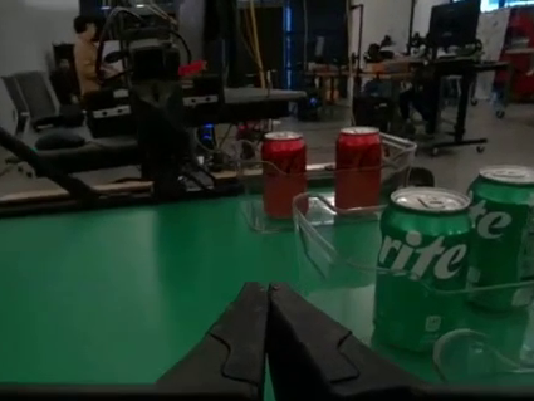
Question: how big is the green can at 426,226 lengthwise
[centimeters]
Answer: 13.2 centimetres

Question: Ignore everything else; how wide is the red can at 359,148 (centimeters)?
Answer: 6.1 centimetres

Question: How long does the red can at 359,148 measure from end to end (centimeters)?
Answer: 11.5 centimetres

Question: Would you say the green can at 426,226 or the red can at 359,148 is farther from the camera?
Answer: the red can

